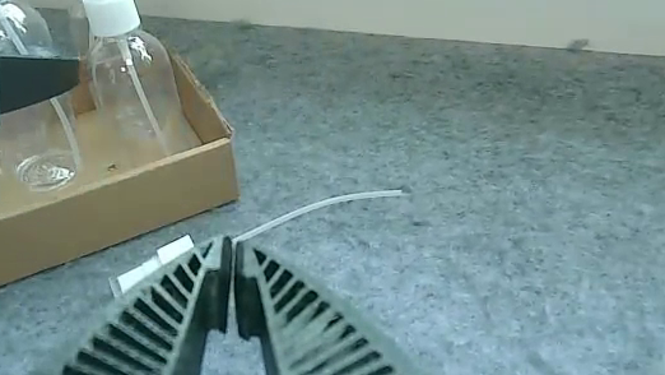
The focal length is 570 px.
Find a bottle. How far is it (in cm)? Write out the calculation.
Position in the image: (129, 63)
Opposite edges: (86, 61), (152, 37)
Size in pixels = √((152 - 86)² + (61 - 37)²) = 70 px
True size ≈ 3.4 cm
Depth = focal length · true size / size in pixels = 570 · 3.4 / 70 = 27.7 cm
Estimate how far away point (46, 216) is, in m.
0.27
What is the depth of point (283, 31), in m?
0.50
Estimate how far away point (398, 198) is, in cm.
30.9
